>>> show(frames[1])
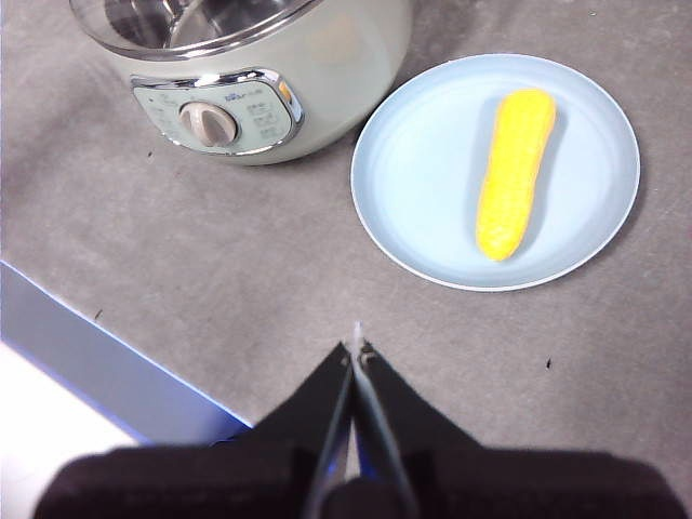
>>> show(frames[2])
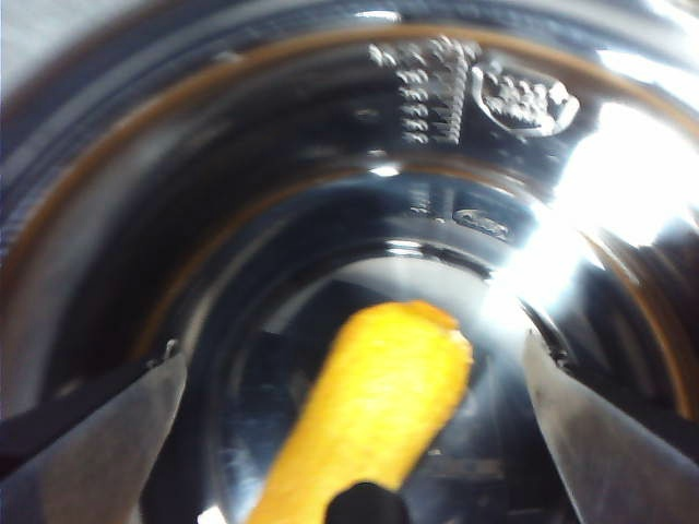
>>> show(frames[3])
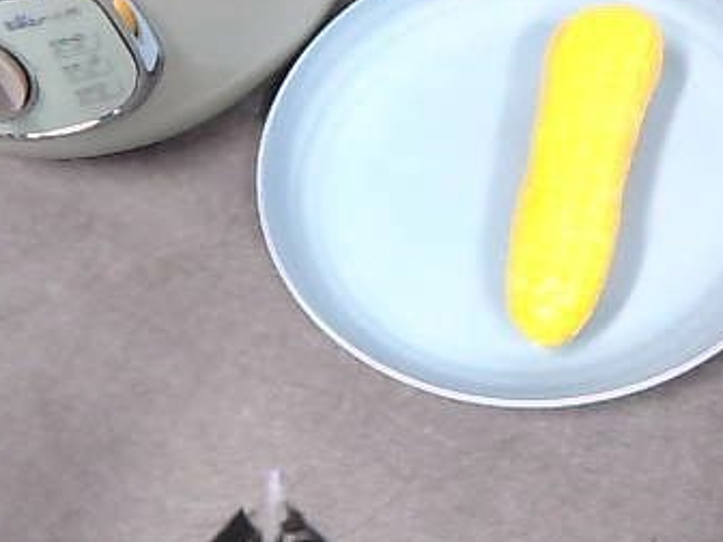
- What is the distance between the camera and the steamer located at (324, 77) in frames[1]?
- Looks like 34.2 centimeters.
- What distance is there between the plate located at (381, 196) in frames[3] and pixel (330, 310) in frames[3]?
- 5.8 centimeters
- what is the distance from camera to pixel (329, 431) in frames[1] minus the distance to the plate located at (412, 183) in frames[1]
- Just about -29.8 centimeters.
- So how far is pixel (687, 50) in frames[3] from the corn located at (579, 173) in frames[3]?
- Best guess: 8.9 centimeters.
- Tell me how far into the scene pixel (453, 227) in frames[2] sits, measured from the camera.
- Close to 19.1 centimeters.
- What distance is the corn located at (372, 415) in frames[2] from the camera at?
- It's about 13.6 centimeters away.
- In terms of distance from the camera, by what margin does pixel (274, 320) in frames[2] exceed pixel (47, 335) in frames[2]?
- My estimate is 6.2 centimeters.
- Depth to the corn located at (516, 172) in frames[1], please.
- The corn located at (516, 172) in frames[1] sits about 33.3 centimeters away.
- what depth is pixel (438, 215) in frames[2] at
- About 18.9 centimeters.
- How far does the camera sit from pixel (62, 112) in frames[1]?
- Estimated at 51.6 centimeters.
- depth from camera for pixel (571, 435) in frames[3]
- Looks like 33.8 centimeters.
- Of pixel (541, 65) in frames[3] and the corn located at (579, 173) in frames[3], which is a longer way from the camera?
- Pixel (541, 65) in frames[3] is the more distant one.
